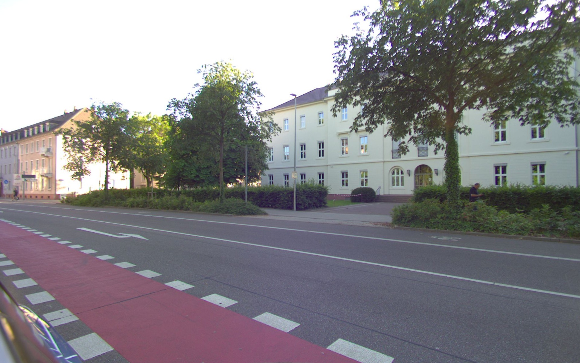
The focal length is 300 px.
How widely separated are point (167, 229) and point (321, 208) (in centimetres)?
1539

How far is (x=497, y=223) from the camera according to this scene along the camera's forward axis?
10380mm

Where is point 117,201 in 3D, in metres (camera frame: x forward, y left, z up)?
(29.31, 16.28, -1.99)

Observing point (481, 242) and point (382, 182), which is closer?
point (481, 242)

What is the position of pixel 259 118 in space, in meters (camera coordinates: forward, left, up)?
(20.90, 1.82, 4.17)

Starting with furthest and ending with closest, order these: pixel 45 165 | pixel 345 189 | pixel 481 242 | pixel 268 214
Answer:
1. pixel 45 165
2. pixel 345 189
3. pixel 268 214
4. pixel 481 242

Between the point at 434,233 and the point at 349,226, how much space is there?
3.36 metres

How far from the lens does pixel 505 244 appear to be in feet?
27.0

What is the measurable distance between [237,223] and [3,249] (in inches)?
315

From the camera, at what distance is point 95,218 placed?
53.3 ft

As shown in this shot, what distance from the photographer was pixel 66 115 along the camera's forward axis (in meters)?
62.1

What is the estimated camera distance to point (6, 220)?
15.1 meters

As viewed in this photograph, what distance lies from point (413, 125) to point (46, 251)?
1344 centimetres

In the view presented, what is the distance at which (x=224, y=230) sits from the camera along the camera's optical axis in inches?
432

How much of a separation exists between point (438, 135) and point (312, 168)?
26.9 m

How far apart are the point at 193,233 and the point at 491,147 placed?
28.3m

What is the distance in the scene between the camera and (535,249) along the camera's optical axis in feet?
25.1

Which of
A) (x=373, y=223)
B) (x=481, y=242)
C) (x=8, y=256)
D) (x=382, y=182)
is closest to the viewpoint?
(x=8, y=256)

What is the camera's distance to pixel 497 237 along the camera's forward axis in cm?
955

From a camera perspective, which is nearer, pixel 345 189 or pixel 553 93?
pixel 553 93

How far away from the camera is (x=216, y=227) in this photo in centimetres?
1217

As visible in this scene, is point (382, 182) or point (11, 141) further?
point (11, 141)

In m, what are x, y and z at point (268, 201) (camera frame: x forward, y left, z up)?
(24.18, 1.38, -1.59)
